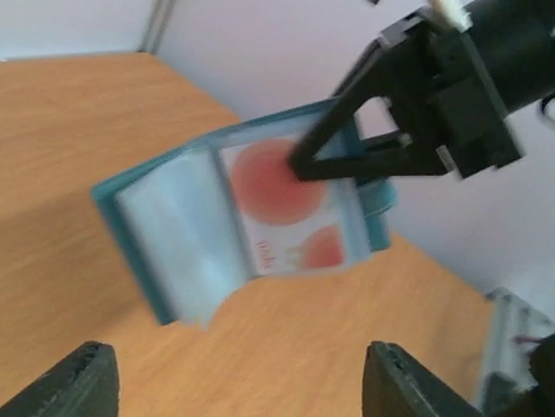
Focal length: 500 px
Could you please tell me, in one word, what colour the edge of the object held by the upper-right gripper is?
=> Teal
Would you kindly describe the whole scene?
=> A black gripper reaches in from the upper right and holds an object with a teal edge, a pale flap or panel, and a white panel printed with red shapes. Below it is a wood-coloured surface, with a pale wall behind. Two dark gripper fingers show at the bottom of the view.
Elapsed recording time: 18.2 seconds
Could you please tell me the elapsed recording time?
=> The elapsed recording time is 18.2 seconds.
whats closer to the camera the spot at (215, 225) or the spot at pixel (409, 136)
=> The spot at pixel (409, 136)
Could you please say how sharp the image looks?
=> Somewhat blurry and soft
